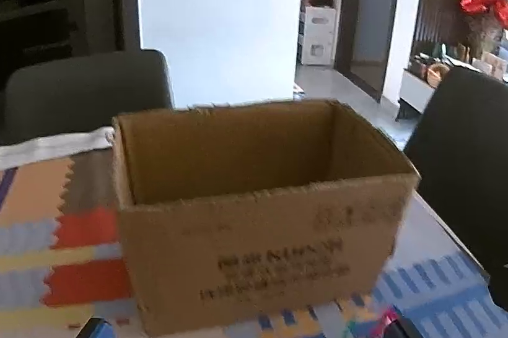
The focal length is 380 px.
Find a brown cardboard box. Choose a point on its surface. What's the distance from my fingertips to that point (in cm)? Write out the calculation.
Where the fingertips would meet: pixel (248, 319), depth ≈ 13.1 cm
Brown cardboard box: pixel (258, 208), depth ≈ 25.6 cm
Forward = object depth − fingertip depth = 25.6 − 13.1 = 12.5 cm
Right of the fingertips ≈ 0.7 cm
Down from the fingertips ≈ -4.3 cm
Straight-line distance = √(forward² + right² + down²) = √(12.5² + 0.7² + (-4.3)²) = 13.2 cm
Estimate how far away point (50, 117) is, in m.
0.705
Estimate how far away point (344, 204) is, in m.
0.275
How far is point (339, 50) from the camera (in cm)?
338.8
